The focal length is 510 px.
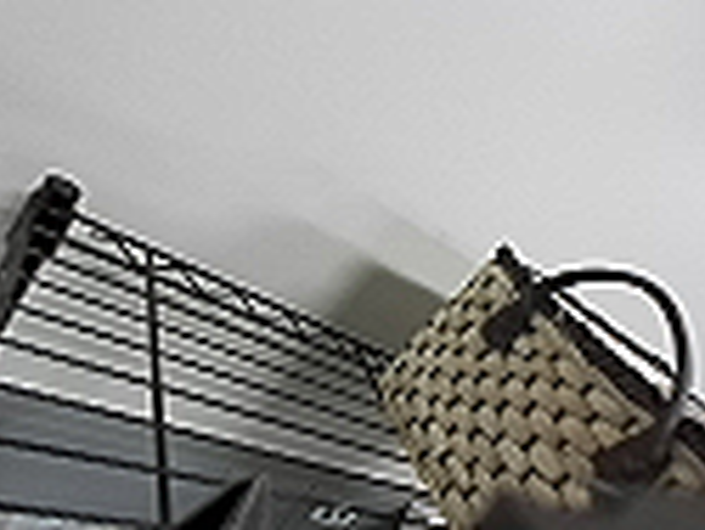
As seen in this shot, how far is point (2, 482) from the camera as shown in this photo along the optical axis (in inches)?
19.75

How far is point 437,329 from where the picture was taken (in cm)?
44.3

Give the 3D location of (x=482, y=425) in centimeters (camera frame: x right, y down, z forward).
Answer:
(9.7, 12.0, 37.8)

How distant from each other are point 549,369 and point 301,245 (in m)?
0.271

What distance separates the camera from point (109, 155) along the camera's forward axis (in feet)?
1.331

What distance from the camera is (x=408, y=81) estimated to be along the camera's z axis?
0.478 meters

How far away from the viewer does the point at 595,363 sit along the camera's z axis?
0.338m

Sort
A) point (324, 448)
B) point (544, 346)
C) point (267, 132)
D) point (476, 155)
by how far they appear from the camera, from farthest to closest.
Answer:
point (324, 448), point (476, 155), point (267, 132), point (544, 346)

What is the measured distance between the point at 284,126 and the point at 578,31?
31.1 cm

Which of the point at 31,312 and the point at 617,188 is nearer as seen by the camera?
the point at 31,312

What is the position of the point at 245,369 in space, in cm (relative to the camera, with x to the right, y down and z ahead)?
(-12.9, 12.5, 59.8)

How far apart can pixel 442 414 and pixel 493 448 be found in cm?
5.1

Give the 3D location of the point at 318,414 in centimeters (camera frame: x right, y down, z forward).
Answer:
(-4.6, 20.2, 67.6)

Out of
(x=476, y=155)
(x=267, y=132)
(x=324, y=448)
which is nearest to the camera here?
(x=267, y=132)

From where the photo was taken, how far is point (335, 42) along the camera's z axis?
43.3 centimetres

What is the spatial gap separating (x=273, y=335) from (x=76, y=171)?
27.5 centimetres

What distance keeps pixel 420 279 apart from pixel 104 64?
15.55 inches

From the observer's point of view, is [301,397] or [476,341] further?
[301,397]

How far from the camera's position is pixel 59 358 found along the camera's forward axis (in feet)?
1.545

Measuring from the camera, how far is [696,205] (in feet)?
2.303

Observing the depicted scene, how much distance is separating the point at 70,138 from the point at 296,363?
354 millimetres

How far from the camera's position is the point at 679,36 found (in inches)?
22.07

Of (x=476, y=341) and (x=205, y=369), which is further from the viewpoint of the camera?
(x=205, y=369)
